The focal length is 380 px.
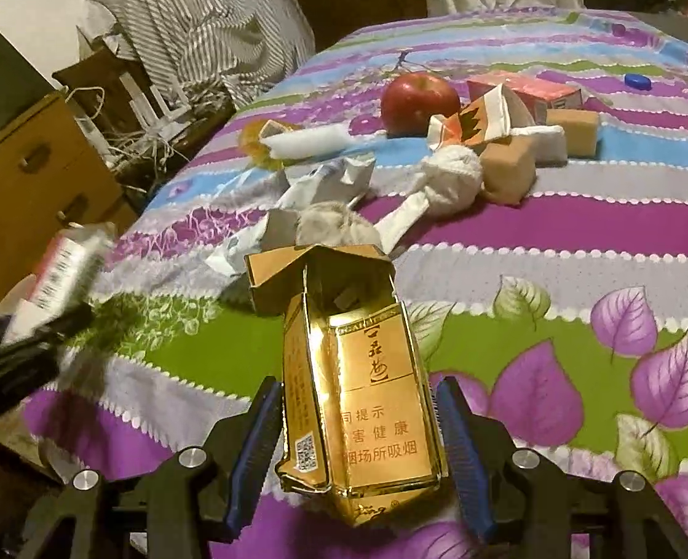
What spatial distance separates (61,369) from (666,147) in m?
0.55

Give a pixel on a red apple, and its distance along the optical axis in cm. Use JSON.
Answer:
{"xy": [419, 103], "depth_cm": 31.9}

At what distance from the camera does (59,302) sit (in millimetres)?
210

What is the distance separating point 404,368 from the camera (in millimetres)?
111

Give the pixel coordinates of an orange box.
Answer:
(527, 95)

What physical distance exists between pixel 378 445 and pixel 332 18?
274.7cm

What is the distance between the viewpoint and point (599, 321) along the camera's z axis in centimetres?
14.1

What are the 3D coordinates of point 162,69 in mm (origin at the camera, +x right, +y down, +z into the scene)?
(-756, -863, 1253)

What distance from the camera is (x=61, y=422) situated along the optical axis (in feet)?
0.70

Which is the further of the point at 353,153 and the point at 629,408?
the point at 353,153

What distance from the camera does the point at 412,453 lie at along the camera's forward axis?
96 millimetres

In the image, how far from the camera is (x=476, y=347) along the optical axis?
155 mm

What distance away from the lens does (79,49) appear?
1.08m

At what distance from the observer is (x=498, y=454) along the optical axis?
0.07m

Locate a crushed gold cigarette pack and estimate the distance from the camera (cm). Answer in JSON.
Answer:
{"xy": [361, 399], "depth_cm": 10.7}

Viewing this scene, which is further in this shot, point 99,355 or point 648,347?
point 99,355

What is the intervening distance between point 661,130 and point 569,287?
0.26m

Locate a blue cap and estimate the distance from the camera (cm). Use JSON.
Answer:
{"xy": [637, 81], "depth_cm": 32.2}

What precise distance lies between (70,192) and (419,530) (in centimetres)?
109.4

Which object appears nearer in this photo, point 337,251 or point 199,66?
point 337,251

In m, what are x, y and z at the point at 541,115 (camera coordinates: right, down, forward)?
(0.184, -0.155, 0.296)
